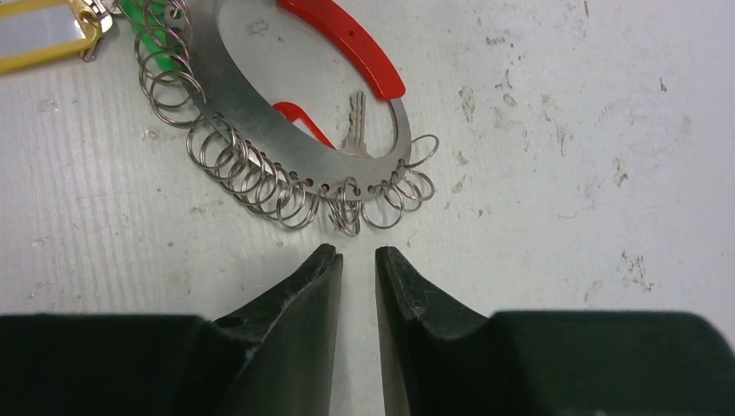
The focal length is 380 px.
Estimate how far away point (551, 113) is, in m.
0.247
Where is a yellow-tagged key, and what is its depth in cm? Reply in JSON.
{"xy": [49, 28], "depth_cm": 15.0}
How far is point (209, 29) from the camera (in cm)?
16.9
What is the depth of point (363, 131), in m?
0.196
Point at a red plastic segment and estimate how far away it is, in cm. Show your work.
Position in the image: (292, 112)
Opposite edges: (278, 102), (330, 141)
Apparent size = √((330 - 278)² + (141 - 102)²) = 65 px
Actual size ≈ 3.1 cm
Depth = focal length · actual size / apparent size = 380 · 3.1 / 65 = 18.1 cm
